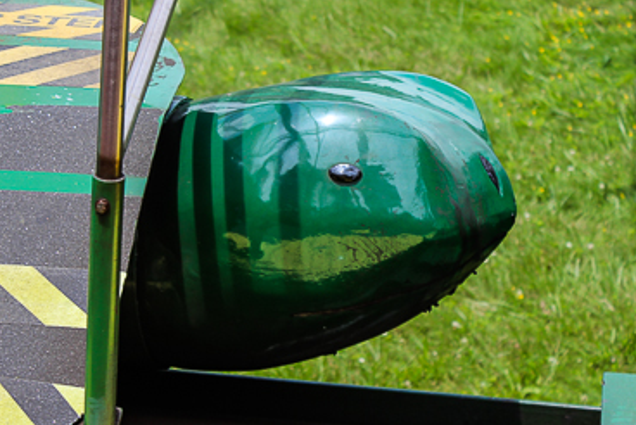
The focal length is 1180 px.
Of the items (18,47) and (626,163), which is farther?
(626,163)

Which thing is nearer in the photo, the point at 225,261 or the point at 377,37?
the point at 225,261

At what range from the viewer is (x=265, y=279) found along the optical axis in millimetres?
2211

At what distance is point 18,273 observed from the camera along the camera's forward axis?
6.65 ft

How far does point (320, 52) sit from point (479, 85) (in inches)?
31.6

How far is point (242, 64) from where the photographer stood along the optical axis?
546 centimetres

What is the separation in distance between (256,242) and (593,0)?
409 cm

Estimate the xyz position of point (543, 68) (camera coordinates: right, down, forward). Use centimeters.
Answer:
(102, -65, 536)

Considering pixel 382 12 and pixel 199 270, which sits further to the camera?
pixel 382 12

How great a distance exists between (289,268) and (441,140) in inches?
15.2

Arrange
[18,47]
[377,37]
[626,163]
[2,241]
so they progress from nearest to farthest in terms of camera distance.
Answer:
[2,241]
[18,47]
[626,163]
[377,37]

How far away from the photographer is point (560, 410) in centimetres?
271

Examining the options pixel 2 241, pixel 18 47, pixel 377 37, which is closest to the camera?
pixel 2 241

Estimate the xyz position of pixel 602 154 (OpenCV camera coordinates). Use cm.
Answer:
(115, -23, 479)

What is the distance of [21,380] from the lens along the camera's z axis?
6.17ft

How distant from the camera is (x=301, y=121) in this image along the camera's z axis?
7.41ft

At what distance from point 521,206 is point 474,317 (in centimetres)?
69

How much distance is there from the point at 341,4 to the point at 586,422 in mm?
3564

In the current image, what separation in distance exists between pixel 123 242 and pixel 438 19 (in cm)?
405

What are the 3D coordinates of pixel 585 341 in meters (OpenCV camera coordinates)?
(0.88, 0.42, 3.94)

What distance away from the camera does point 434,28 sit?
5696mm

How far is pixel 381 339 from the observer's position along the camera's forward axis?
400cm

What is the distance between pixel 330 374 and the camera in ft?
12.7
